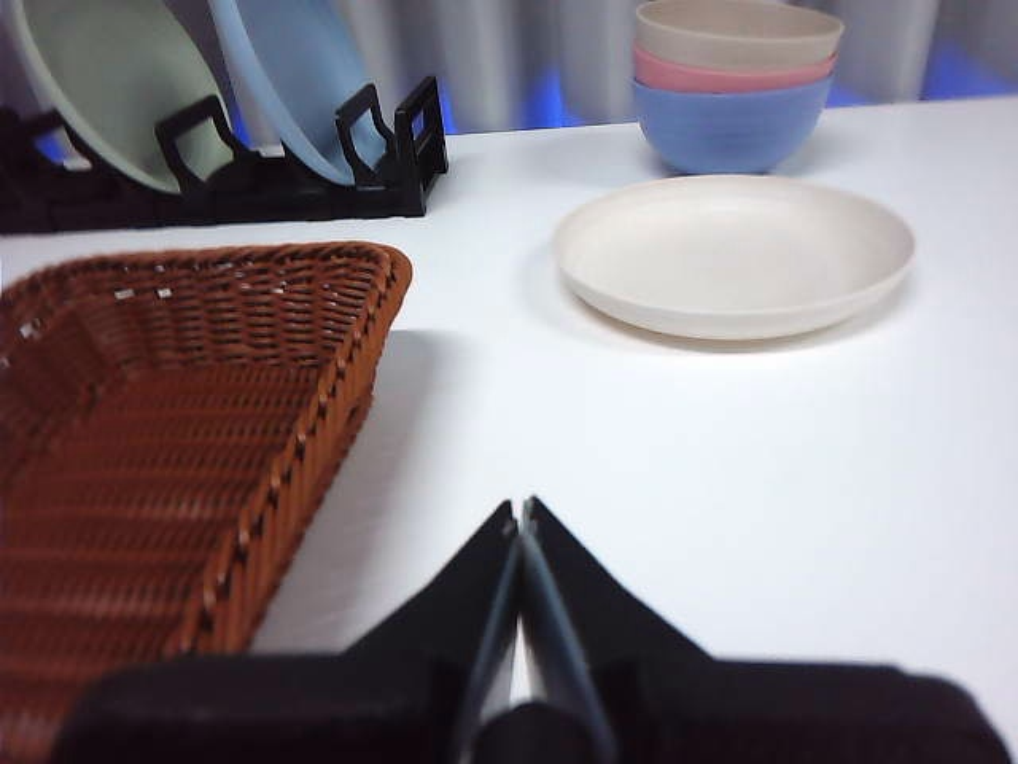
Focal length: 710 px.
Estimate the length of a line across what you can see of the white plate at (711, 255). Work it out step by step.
Actual size ≈ 18.9 cm
Edges: (557, 257), (910, 257)
Size in pixels = 910 − 557 = 353 px
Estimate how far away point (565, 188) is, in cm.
59.4
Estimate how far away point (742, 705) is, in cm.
5.4
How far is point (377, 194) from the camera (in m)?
0.56
